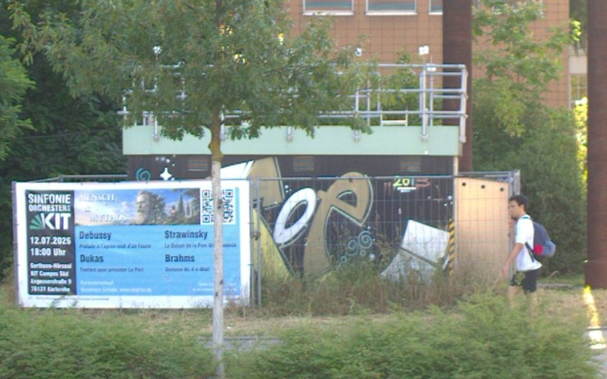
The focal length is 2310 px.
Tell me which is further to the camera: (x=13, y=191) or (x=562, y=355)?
(x=13, y=191)

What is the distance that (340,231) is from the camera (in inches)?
1280

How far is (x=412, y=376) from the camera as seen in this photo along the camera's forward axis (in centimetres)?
2127

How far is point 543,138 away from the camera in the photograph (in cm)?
4427

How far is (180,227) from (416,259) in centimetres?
329

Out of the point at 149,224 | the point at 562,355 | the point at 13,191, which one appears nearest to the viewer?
the point at 562,355

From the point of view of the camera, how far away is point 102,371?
2199cm

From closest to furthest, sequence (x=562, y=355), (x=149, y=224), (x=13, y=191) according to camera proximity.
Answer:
(x=562, y=355)
(x=149, y=224)
(x=13, y=191)

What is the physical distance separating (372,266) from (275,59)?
10515 millimetres

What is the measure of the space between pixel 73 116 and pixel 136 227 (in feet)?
28.6

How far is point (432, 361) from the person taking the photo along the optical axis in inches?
837

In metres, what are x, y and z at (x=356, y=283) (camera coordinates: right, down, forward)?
(0.72, 1.28, 31.57)

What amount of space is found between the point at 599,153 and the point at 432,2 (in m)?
16.7

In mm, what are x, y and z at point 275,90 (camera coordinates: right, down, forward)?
(-260, -912, 21380)

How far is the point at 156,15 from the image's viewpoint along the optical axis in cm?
2131

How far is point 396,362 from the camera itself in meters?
21.4

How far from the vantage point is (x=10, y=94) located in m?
34.6

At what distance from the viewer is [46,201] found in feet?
106

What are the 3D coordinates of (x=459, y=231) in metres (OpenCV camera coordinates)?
(2.17, 0.59, 32.32)

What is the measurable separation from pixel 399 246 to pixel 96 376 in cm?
1040

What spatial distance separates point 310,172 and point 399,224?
1.44 meters

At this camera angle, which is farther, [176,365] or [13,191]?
[13,191]

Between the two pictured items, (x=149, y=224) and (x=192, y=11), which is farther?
(x=149, y=224)
